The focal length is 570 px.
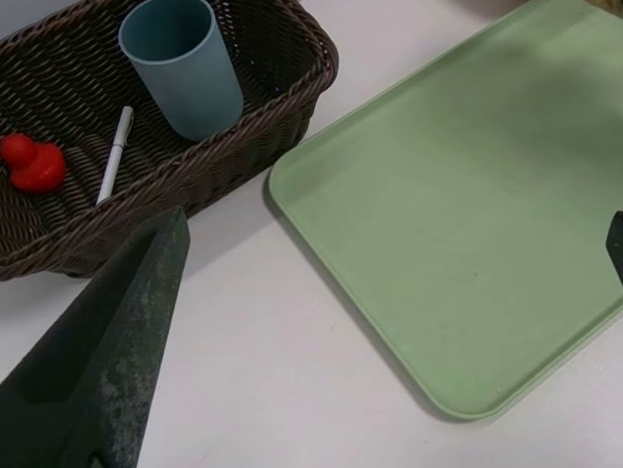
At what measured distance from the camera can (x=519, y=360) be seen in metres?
0.381

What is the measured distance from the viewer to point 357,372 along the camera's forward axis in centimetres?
40.2

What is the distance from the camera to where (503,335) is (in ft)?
1.287

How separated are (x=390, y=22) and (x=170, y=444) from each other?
1.424 feet

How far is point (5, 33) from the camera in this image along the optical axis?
0.463 meters

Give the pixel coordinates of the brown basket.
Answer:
(279, 116)

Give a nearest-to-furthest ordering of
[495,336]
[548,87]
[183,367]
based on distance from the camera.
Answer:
[495,336] → [183,367] → [548,87]

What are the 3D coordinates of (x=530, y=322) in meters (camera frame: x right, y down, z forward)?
(0.158, 0.063, 0.393)

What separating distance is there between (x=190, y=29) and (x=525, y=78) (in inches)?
11.50

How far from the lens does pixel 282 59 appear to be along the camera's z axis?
487 mm

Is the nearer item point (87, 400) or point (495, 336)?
point (87, 400)

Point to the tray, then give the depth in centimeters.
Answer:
(498, 217), 43.7 centimeters

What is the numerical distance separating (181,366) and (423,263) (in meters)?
0.199

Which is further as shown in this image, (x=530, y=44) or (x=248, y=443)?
(x=530, y=44)

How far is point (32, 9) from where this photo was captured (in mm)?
461

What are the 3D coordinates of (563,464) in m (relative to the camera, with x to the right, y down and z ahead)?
(0.163, 0.149, 0.347)

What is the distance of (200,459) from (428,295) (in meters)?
0.199

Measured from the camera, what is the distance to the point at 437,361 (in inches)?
15.44

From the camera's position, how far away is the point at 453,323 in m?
0.403
